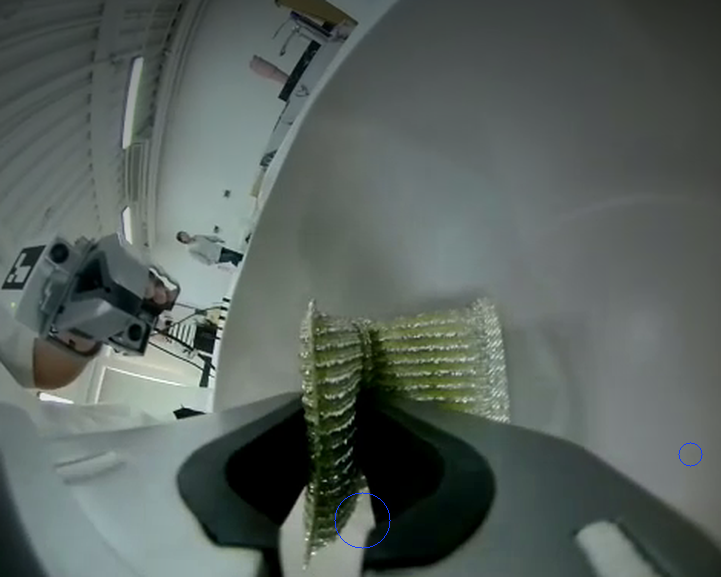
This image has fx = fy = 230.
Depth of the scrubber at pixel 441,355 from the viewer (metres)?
0.111 meters
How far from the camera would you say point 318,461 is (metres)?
0.087 meters
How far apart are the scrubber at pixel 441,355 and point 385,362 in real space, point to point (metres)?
0.027 meters
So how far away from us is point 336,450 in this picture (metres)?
0.090 meters
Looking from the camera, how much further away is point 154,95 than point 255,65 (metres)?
0.979 meters
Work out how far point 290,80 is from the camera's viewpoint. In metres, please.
0.935 meters
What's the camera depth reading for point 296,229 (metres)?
0.091 meters
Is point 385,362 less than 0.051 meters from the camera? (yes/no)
no
